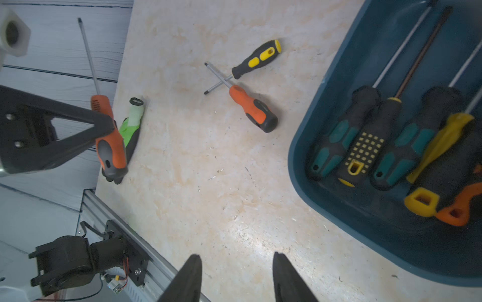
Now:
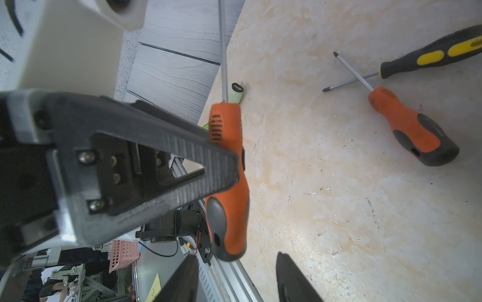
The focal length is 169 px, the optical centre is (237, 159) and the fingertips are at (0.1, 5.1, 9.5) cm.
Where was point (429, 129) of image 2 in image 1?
[259, 108]
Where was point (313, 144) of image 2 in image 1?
[206, 137]
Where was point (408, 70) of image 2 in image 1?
[247, 71]
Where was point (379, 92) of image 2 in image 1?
[233, 89]
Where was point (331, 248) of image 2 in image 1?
[233, 214]
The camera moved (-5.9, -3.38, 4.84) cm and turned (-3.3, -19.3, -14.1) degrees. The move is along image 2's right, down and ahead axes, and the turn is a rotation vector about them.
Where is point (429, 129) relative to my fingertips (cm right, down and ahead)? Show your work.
Match in image 1: (259, 108)
Lens distortion: small
Corrected for the turn = (259, 108) rotated by (3.3, 19.3, 14.1) degrees = (338, 106)
Disparity in x = 338 − 429 = -91 px
Pixels from centre = 338 − 237 = 101 px
Depth = (focal length × move right − pixels from centre × move ahead) ÷ disparity = (169 × (-5.9) − 101 × 4.84) ÷ (-91) = (-997.1 − 488.84) ÷ (-91) = -1485.94 ÷ (-91) = 16.3 cm
Right of the camera ≈ 18.6 cm
Down from the camera ≈ -2.7 cm
From the fingertips = (right, down, depth) − fingertips = (18.6, -2.7, 16.3) − (0.1, 5.1, 9.5) = (18.5, -7.8, 6.8) cm
If I closed now, would that point be between the fingertips? no
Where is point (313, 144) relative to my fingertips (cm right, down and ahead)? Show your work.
Match in image 1: (206, 137)
Lens distortion: small
Corrected for the turn = (206, 137) rotated by (3.3, 19.3, 14.1) degrees = (271, 127)
Disparity in x = 271 − 313 = -42 px
Pixels from centre = 271 − 237 = 34 px
Depth = (focal length × move right − pixels from centre × move ahead) ÷ disparity = (169 × (-5.9) − 34 × 4.84) ÷ (-42) = (-997.1 − 164.56) ÷ (-42) = -1161.66 ÷ (-42) = 27.7 cm
Right of the camera = (x − centre x) × depth ÷ focal length = (313 − 237) × 27.7 ÷ 169 = 12.5 cm
Down from the camera = (y − centre y) × depth ÷ focal length = (144 − 159) × 27.7 ÷ 169 = -2.5 cm
From the fingertips = (right, down, depth) − fingertips = (12.5, -2.5, 27.7) − (0.1, 5.1, 9.5) = (12.4, -7.6, 18.2) cm
If I closed now, would that point be between the fingertips? no
